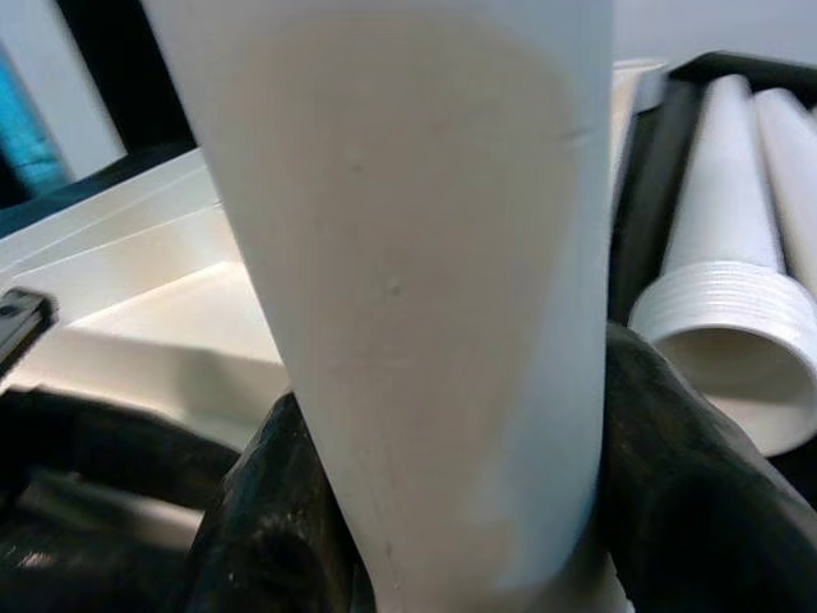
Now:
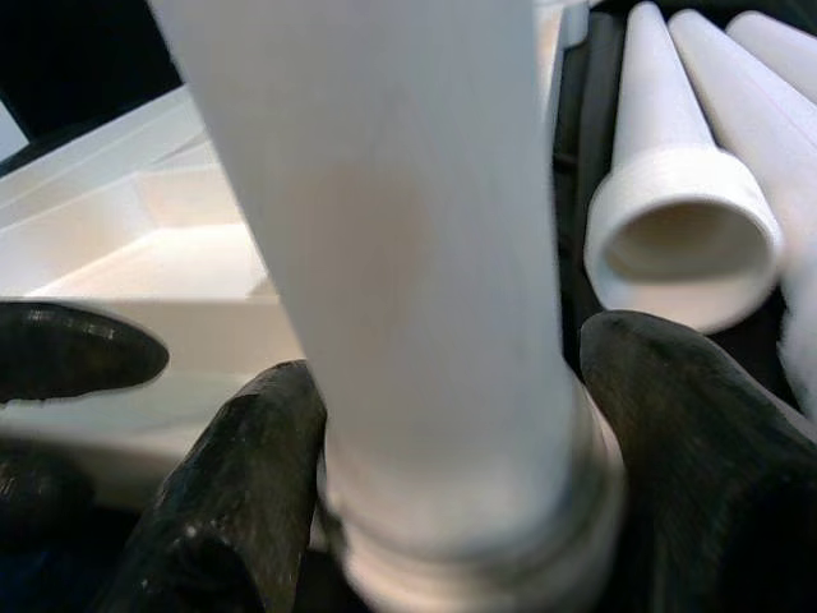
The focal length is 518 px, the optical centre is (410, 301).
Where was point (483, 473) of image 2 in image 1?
out of view
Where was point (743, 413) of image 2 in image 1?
on the gripper
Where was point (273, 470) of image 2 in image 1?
on the gripper
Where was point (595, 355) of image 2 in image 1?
on the gripper
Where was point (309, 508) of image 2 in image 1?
on the gripper
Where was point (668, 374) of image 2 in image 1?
on the gripper
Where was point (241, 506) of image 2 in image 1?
on the gripper
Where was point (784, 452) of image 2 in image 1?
on the gripper
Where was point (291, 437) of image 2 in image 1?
on the gripper
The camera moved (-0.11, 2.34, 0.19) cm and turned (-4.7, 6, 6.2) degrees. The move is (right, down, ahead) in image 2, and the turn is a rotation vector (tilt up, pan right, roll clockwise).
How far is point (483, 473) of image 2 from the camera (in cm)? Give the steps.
Match in image 1: out of view, so can't triangulate
Depth ~ 6.3 cm
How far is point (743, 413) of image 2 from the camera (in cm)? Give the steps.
Match in image 1: it moves with the camera, so can't triangulate
Depth ~ 6.0 cm
